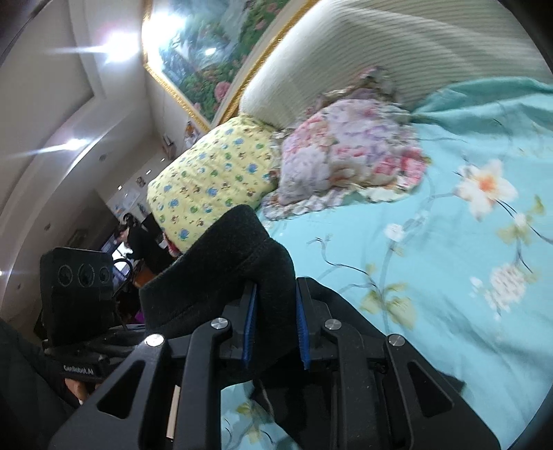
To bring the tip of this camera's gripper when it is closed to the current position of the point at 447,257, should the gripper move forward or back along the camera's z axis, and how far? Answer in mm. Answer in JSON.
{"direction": "forward", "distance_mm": 54}

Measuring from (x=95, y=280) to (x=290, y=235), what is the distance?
0.402m

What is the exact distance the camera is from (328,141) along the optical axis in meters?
0.435

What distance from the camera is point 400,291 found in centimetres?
20.1

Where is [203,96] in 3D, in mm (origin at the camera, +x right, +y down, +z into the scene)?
(-470, -876, 1156)

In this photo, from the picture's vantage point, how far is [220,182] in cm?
67.0

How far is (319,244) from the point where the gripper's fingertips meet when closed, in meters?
0.271

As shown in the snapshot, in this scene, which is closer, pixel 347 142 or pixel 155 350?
pixel 155 350

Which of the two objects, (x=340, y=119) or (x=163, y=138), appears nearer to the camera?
(x=340, y=119)

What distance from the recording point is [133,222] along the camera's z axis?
2.423 meters

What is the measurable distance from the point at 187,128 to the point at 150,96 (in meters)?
0.676

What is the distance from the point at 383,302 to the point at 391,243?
0.092m

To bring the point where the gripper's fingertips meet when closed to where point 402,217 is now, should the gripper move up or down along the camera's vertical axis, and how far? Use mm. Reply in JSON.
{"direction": "up", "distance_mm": 54}

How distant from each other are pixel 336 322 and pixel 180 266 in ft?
0.353

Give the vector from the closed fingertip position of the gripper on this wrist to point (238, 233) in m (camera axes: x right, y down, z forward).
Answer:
(-0.024, -0.034, 0.004)

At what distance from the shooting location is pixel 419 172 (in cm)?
29.1

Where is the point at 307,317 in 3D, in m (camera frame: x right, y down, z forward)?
(0.015, 0.040, 0.089)

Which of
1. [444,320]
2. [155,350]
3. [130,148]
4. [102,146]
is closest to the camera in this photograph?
[155,350]

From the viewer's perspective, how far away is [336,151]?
0.415m

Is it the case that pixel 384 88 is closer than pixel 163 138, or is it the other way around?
pixel 384 88

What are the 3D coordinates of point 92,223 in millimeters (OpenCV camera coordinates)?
(-3763, -102, 3176)

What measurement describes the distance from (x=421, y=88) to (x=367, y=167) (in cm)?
21.9

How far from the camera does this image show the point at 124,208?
250.2 cm

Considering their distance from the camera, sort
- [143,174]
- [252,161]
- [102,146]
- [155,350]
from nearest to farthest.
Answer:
[155,350]
[252,161]
[102,146]
[143,174]

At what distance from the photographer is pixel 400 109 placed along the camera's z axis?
33.7 centimetres

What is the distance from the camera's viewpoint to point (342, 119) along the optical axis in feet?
1.311

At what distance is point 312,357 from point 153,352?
6.0 cm
